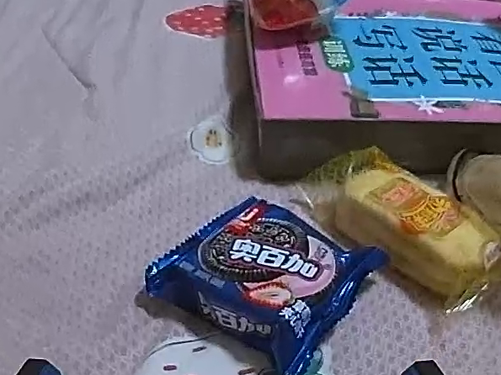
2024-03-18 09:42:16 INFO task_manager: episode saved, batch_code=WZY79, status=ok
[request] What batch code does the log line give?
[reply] WZY79
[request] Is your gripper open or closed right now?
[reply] Open
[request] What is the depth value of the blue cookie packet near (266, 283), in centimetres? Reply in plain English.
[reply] The distance between the lens and the blue cookie packet near (266, 283) is 18.5 centimetres.
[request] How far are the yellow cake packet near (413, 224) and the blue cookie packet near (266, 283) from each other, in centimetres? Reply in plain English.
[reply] The real-world distance between the yellow cake packet near (413, 224) and the blue cookie packet near (266, 283) is approximately 6.9 centimetres.
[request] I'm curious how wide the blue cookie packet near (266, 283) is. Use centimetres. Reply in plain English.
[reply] The span of the blue cookie packet near (266, 283) from edge to edge is 6.7 centimetres.
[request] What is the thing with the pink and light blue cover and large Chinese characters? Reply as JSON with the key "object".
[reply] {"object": "book"}
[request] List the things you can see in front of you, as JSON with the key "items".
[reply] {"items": ["blue cookie packet", "yellow cake in a clear wrapper", "pink and blue book", "small red packet", "printed cloth"]}
